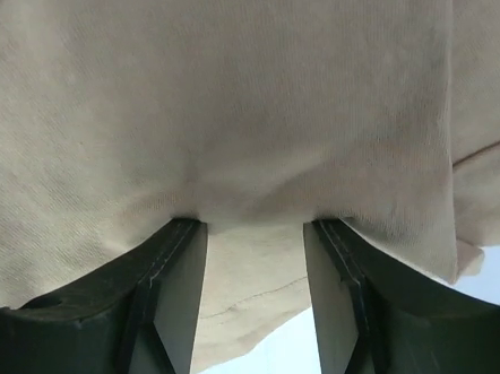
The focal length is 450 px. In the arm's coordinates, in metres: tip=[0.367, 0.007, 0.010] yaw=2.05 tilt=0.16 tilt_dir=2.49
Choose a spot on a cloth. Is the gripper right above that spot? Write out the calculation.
Cloth: pixel (252, 224)
Going straight down, the gripper lands at: (246, 212)
Gap right in the picture ≈ 0.001 m
Gap up in the picture ≈ 0.008 m, ignoring height (the point only appears below the landing spot because of the viewpoint)
Picture right, in the arm's axes = (cos(yaw), sin(yaw)) = (cos(2.05), sin(2.05)) = (-0.461, 0.887)
Picture up, in the arm's axes = (-sin(yaw), cos(yaw)) = (-0.887, -0.461)
Move = gap right * picture right + gap up * picture up = 0.001 * (-0.461, 0.887) + 0.008 * (-0.887, -0.461) = (-0.008, -0.003) m
Goal = tip + move = (0.367, 0.007) + (-0.008, -0.003) = (0.359, 0.004) m
Distance to move = sqrt((-0.008)^2 + (-0.003)^2) = 0.009 m
Lined up (within 0.02 m)? 0.009 < 0.02, so yes
